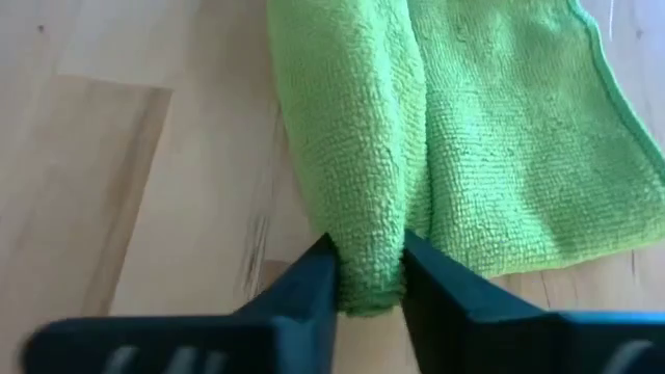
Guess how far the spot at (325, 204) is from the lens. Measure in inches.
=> 3.6in
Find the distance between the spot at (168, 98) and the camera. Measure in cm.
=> 11.0cm
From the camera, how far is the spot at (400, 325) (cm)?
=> 10.0cm
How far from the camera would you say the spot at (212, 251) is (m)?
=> 0.100m
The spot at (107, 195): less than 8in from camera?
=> Yes
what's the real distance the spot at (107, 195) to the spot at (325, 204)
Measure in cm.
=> 6.7cm
